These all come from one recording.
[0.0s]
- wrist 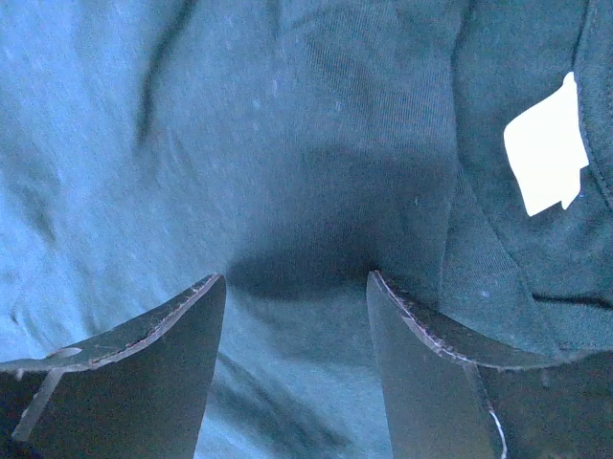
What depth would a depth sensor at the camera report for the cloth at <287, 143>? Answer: Roughly 0.13 m.
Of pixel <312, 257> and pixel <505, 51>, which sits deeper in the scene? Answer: Pixel <312, 257>.
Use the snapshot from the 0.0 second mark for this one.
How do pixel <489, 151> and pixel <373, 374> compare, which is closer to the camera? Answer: Pixel <489, 151>.
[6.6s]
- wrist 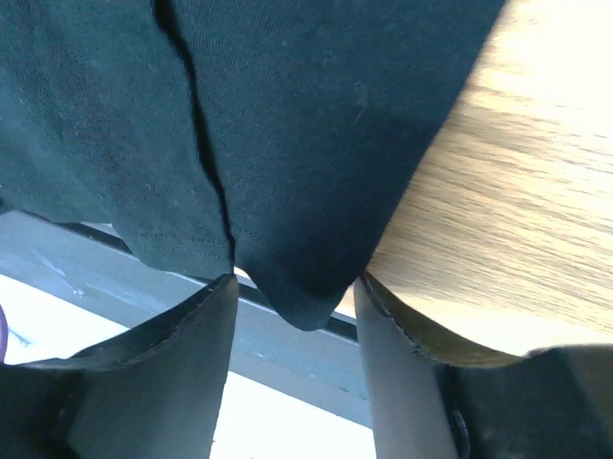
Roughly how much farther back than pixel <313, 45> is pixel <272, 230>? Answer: Roughly 0.05 m.
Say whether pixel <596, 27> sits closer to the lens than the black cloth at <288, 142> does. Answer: Yes.
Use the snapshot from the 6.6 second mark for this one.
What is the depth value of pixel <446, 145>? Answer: Roughly 0.09 m.
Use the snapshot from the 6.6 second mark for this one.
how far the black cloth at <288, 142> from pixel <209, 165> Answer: Roughly 0.03 m.
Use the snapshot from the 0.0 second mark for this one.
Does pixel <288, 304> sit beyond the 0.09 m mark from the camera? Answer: Yes.
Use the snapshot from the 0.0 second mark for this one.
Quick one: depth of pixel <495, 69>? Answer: Roughly 0.11 m.
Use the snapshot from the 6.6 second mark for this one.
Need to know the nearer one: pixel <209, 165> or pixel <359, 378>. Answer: Pixel <209, 165>.
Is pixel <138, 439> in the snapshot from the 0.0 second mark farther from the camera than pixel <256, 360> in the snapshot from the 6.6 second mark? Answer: No.
